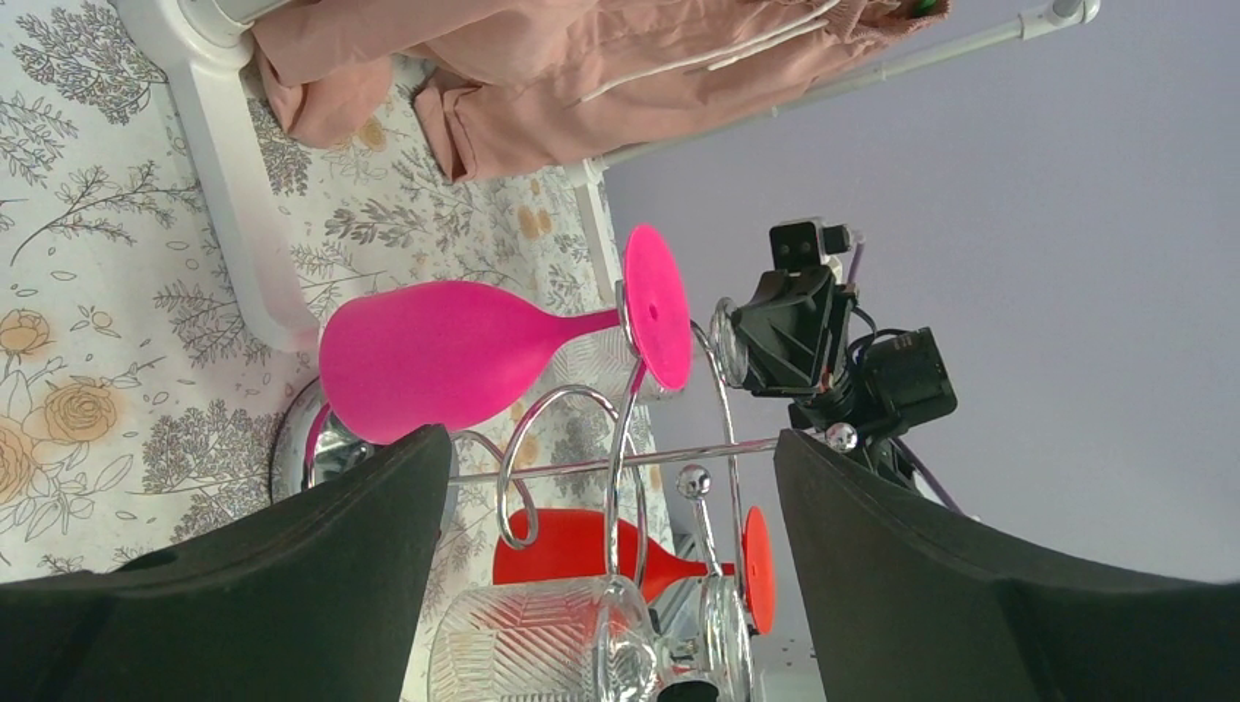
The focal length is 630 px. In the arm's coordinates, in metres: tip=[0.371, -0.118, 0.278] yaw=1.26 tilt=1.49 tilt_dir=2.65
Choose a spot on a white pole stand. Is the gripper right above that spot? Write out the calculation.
White pole stand: pixel (179, 40)
Spot straight below the gripper: (10, 540)
Offset right in the image ~ -0.040 m (as if seen from straight overhead; perspective puts the point's pixel right of the landing spot)
Offset up in the image ~ 0.243 m
Image right, in the arm's axes = (cos(yaw), sin(yaw)) = (cos(1.26), sin(1.26)) = (0.306, 0.952)
Image up, in the arm's axes = (-sin(yaw), cos(yaw)) = (-0.952, 0.306)
Move = offset right * image right + offset up * image up = -0.040 * (0.306, 0.952) + 0.243 * (-0.952, 0.306) = (-0.244, 0.036) m
Goal = tip + move = (0.371, -0.118) + (-0.244, 0.036) = (0.127, -0.082) m
Distance to move = sqrt((-0.244)**2 + 0.036**2) = 0.247 m
Lined up (within 0.02 m)? 0.247 >= 0.02, so no
